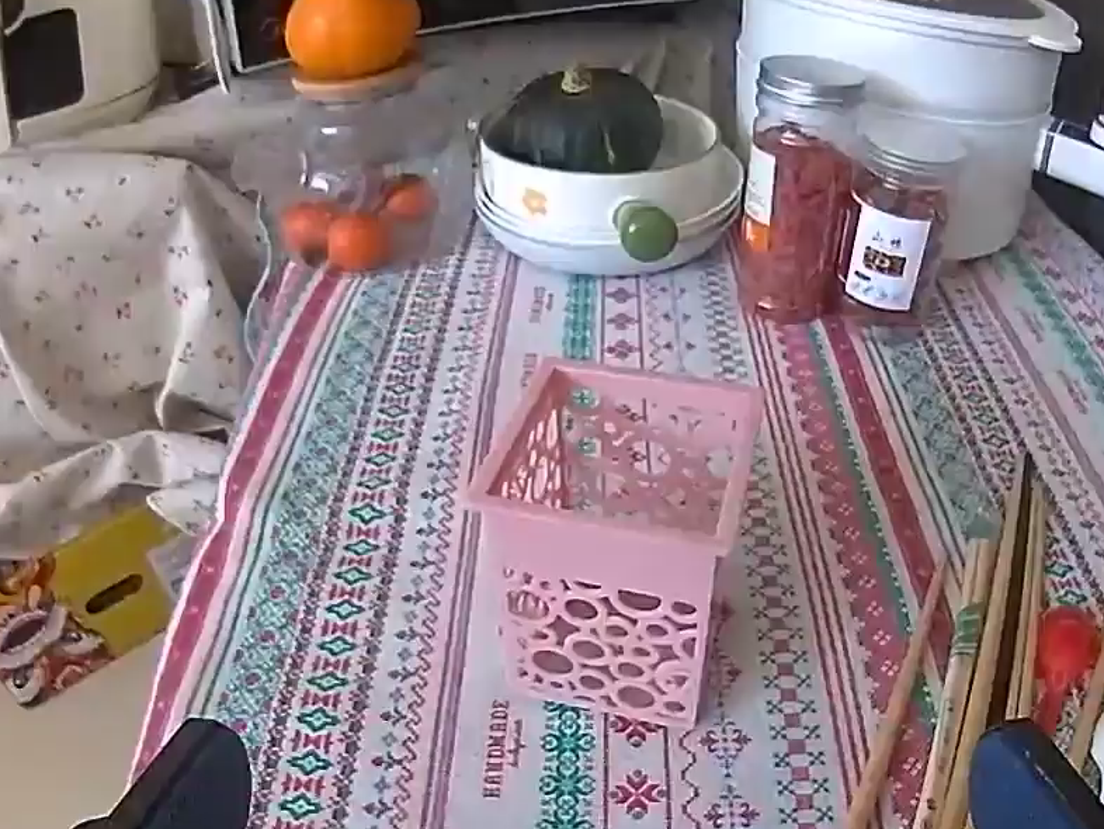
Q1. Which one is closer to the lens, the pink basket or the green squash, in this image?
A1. The pink basket

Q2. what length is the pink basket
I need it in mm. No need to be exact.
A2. 117mm

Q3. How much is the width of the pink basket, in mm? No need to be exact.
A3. 73mm

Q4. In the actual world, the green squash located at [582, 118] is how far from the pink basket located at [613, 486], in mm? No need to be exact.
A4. 271mm

